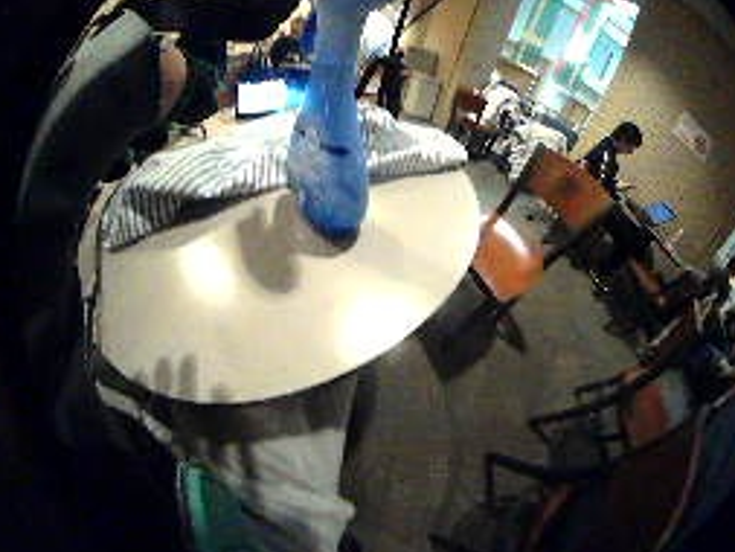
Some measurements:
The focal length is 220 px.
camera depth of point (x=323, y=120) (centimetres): 14.0
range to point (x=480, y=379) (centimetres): 87.6
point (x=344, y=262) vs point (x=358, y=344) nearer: point (x=358, y=344)
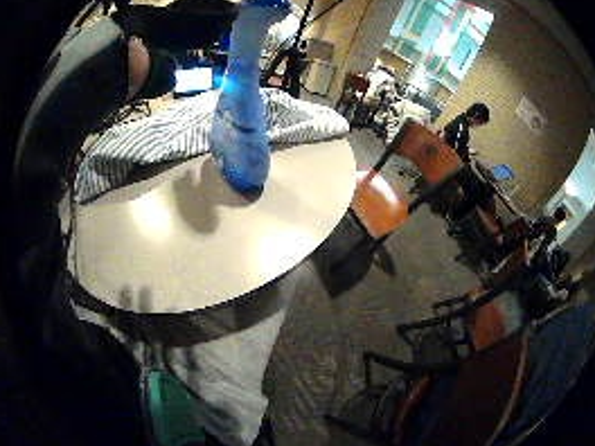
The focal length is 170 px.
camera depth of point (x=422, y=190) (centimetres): 174.4
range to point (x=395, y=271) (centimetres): 109.7
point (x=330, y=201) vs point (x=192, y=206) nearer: point (x=192, y=206)
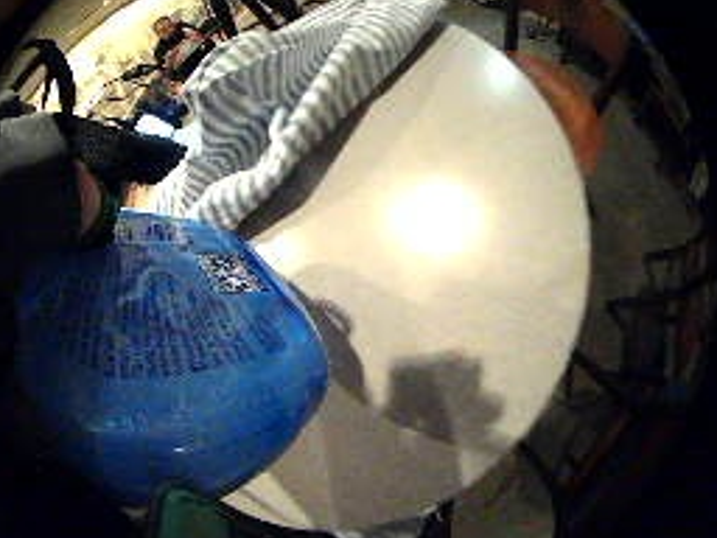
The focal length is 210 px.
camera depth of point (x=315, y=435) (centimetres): 11.0
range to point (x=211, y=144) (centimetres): 11.7
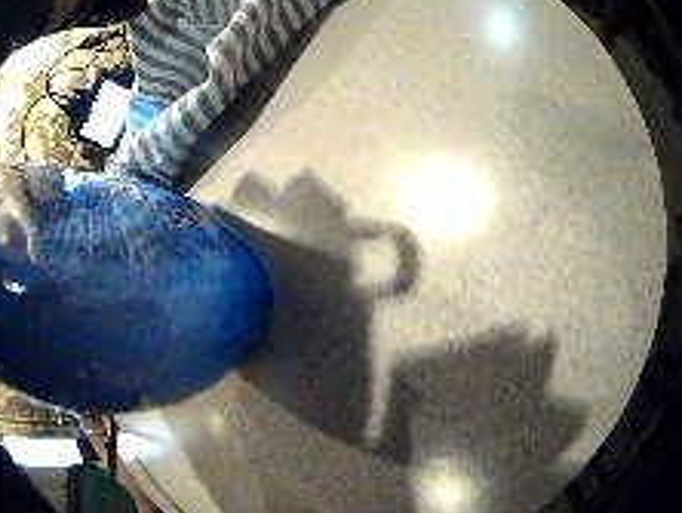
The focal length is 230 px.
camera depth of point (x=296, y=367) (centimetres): 7.2
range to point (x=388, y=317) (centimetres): 6.2
